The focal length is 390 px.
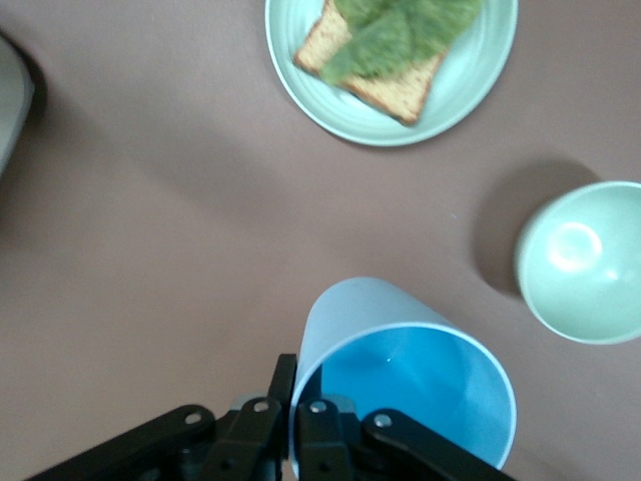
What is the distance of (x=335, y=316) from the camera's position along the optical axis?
0.498ft

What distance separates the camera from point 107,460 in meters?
0.092

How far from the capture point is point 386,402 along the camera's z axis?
186 mm

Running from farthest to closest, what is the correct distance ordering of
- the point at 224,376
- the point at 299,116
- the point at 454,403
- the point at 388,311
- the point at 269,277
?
the point at 224,376 → the point at 269,277 → the point at 299,116 → the point at 454,403 → the point at 388,311

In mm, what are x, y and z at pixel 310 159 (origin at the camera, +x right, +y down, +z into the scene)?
(-12, -79, 360)

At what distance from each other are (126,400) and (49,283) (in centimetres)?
15.1

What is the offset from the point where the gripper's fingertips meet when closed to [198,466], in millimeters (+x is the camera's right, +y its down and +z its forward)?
(-25, 0, -57)

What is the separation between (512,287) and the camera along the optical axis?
0.374 m

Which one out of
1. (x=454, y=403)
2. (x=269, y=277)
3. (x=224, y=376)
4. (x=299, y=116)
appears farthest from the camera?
(x=224, y=376)

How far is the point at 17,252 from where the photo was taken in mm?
398

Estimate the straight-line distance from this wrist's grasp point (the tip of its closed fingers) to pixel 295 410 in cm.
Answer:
3.9

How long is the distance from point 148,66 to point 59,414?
0.391m

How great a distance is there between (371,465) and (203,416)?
50mm

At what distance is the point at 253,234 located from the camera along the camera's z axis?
14.89 inches

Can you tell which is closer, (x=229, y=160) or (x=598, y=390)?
(x=229, y=160)

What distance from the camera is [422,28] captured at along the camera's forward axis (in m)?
0.303

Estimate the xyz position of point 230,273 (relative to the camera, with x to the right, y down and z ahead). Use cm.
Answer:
(-9.3, 2.8, 38.8)

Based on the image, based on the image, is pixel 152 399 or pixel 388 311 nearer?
pixel 388 311

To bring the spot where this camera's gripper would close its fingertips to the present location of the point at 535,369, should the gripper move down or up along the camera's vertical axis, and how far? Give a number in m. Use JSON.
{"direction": "down", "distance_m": 0.064}

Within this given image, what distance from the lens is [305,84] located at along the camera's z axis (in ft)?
1.105

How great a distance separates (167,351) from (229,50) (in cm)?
30.5

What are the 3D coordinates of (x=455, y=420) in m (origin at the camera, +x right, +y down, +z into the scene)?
(0.052, 0.070, 0.153)

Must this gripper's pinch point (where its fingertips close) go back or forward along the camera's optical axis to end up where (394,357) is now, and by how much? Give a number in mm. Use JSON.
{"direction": "forward", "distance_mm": 43}

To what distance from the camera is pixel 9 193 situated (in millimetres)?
384

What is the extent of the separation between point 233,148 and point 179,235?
10.2 cm

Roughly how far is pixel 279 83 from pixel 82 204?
229 millimetres

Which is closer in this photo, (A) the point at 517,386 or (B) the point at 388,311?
(B) the point at 388,311
